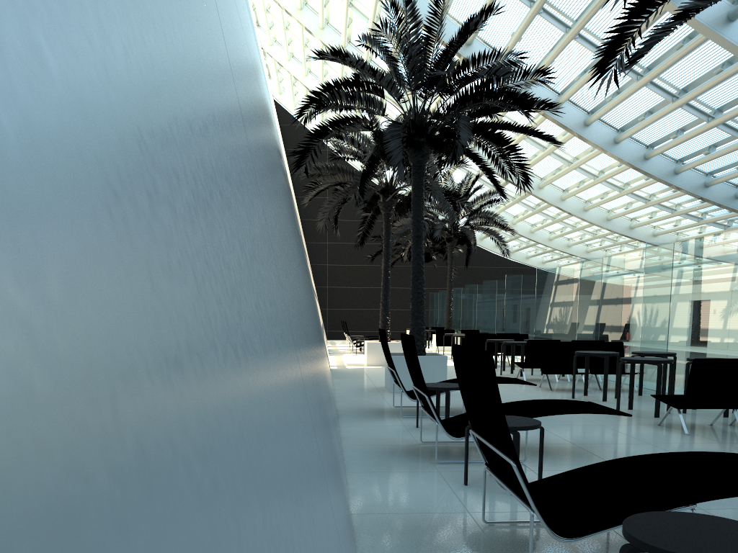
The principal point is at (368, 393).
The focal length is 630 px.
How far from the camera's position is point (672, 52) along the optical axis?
43.1ft

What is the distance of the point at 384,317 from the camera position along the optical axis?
1712 centimetres

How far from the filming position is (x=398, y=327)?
36076 mm

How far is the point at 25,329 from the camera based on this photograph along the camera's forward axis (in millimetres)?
236

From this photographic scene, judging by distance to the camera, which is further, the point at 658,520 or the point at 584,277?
the point at 584,277

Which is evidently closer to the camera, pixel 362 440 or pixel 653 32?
pixel 362 440

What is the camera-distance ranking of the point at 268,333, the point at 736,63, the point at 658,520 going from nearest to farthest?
the point at 268,333
the point at 658,520
the point at 736,63

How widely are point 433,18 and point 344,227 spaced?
84.6ft

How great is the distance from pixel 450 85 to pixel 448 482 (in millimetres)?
7721

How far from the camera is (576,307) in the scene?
49.9 ft

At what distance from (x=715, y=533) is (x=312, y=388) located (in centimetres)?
164

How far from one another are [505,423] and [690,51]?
1278cm

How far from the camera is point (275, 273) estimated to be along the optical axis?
6.04ft

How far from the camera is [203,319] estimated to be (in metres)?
0.59

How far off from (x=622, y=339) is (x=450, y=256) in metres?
12.4

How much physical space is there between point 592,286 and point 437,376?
5.12m

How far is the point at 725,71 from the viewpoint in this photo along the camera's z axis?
12370 mm

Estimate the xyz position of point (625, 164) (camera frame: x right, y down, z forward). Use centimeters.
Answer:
(710, -635, 1741)

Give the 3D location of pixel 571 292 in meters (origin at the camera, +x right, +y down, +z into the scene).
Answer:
(5.01, -2.50, 15.57)

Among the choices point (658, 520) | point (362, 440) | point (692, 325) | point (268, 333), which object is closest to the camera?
point (268, 333)

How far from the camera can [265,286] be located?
138 centimetres

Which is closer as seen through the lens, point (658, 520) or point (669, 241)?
point (658, 520)

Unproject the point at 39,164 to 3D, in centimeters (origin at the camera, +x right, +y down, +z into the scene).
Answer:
(-15, -10, 28)
